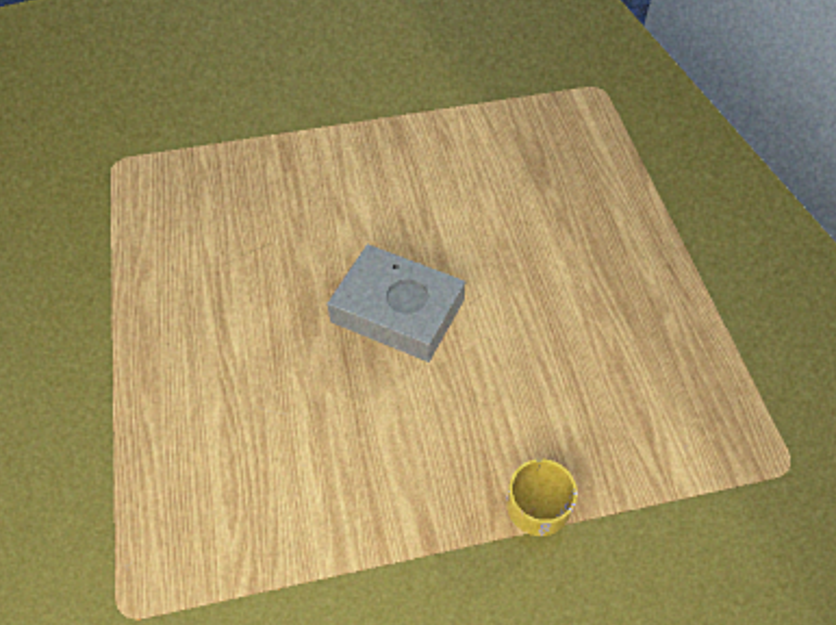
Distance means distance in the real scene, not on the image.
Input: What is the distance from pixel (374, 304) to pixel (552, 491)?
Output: approximately 15.7 cm
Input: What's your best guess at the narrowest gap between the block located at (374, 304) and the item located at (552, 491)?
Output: approximately 9.4 cm
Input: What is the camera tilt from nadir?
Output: approximately 35 deg
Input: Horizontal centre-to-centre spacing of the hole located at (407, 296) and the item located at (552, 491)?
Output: approximately 15.1 cm
